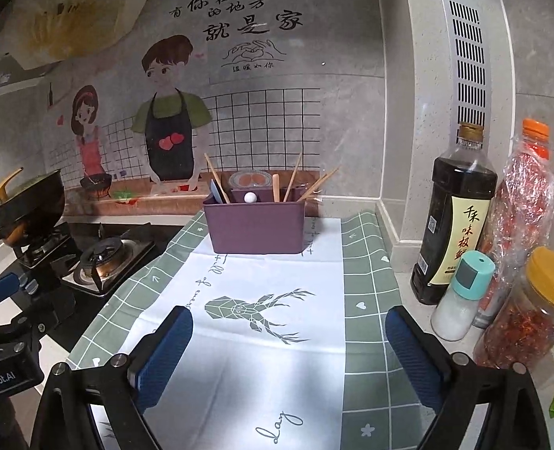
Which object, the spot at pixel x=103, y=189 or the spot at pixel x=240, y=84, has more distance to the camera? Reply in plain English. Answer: Of the spot at pixel x=103, y=189 and the spot at pixel x=240, y=84, the one farther from the camera is the spot at pixel x=103, y=189.
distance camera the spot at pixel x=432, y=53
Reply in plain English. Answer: From the lens, the spot at pixel x=432, y=53 is about 23.2cm away.
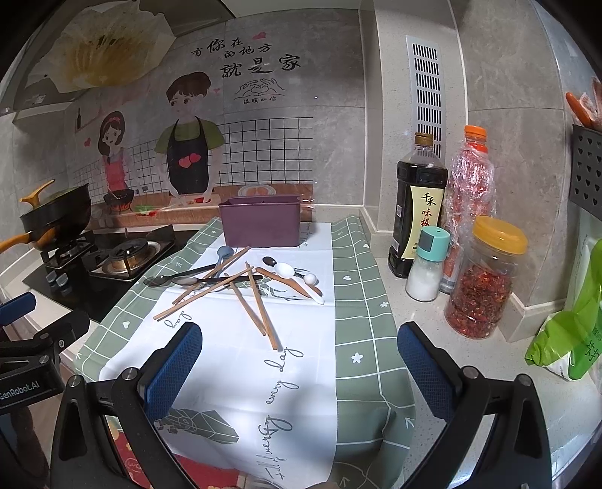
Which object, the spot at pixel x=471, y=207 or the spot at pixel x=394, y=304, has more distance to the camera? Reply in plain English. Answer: Of the spot at pixel x=471, y=207 and the spot at pixel x=394, y=304, the one farther from the camera is the spot at pixel x=394, y=304.
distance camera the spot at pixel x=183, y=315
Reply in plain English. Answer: From the lens, the spot at pixel x=183, y=315 is about 32.4cm away.
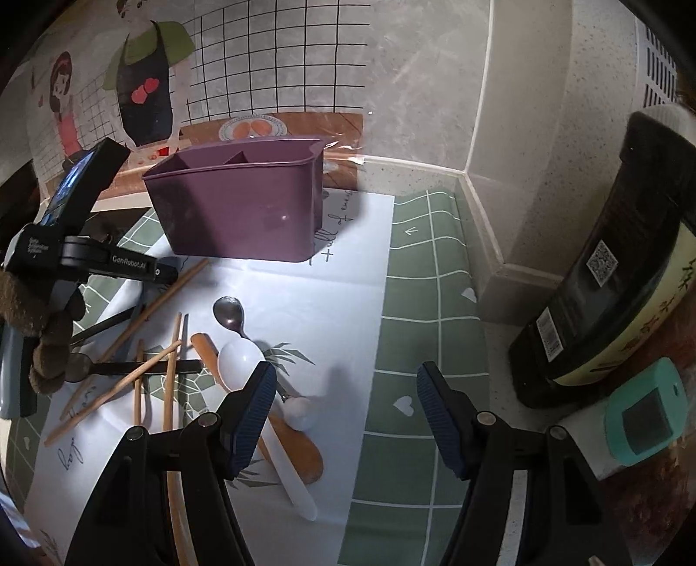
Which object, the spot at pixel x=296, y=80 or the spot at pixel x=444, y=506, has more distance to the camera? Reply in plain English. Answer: Of the spot at pixel x=296, y=80 and the spot at pixel x=444, y=506, the one farther from the camera is the spot at pixel x=296, y=80.
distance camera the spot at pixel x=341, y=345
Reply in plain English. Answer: From the lens, the spot at pixel x=341, y=345 is about 20.2cm away.
